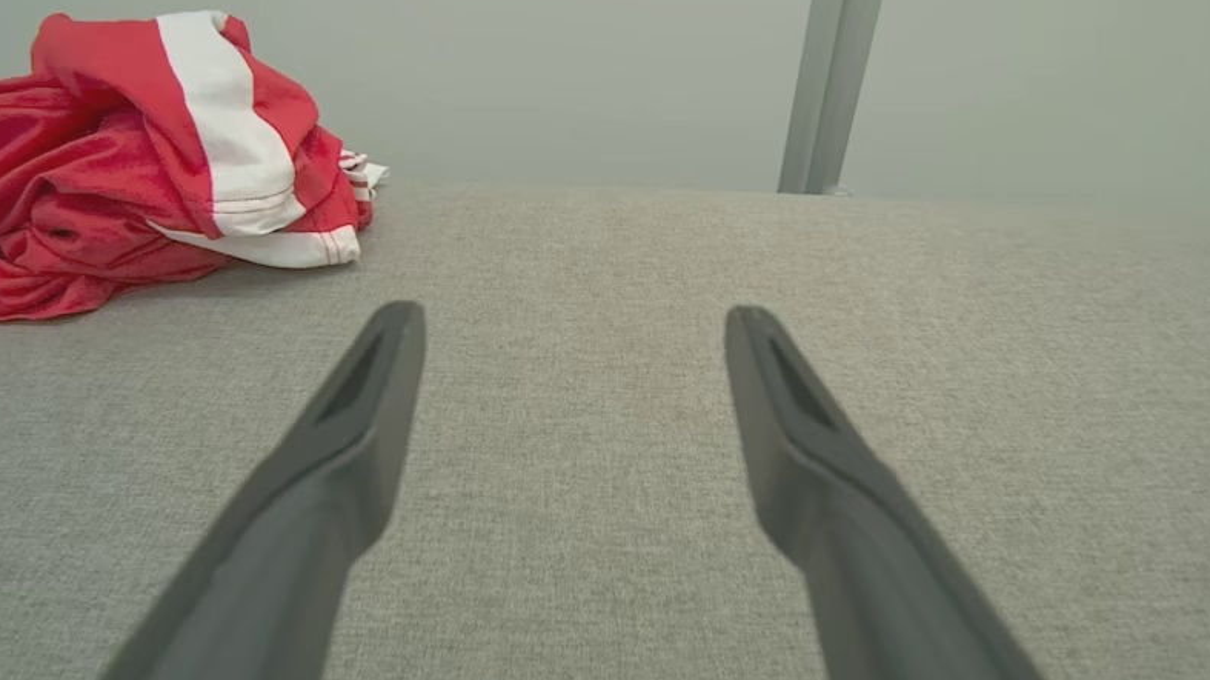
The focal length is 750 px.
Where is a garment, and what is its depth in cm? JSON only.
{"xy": [125, 168], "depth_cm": 33.2}
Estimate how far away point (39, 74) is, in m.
0.355
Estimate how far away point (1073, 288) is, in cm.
38.3
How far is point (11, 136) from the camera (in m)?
0.351
